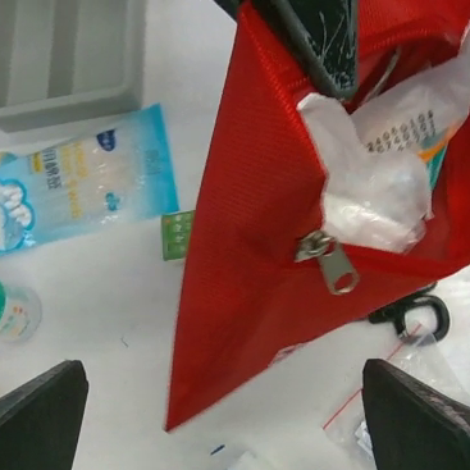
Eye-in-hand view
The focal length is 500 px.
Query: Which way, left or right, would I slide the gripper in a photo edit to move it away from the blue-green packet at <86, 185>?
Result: right
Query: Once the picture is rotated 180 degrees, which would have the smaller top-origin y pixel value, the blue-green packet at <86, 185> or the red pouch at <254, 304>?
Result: the red pouch
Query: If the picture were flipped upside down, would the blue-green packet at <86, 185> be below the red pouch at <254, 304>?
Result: yes
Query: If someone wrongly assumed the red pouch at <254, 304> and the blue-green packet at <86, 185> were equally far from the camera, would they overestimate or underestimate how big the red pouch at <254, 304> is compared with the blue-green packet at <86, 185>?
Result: overestimate
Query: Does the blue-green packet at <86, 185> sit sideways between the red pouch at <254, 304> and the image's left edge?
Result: yes
